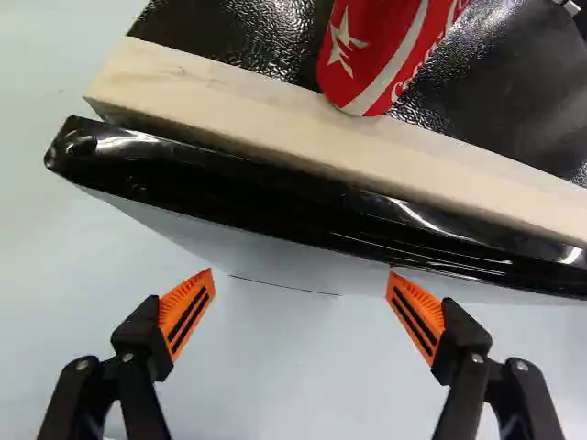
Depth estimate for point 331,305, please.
~91.3cm
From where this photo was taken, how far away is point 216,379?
~76.2cm
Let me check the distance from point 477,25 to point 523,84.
~7.7cm
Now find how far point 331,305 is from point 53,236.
~108.0cm
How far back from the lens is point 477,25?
~21.2cm
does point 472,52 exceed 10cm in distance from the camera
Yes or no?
yes
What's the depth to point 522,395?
~8.5cm
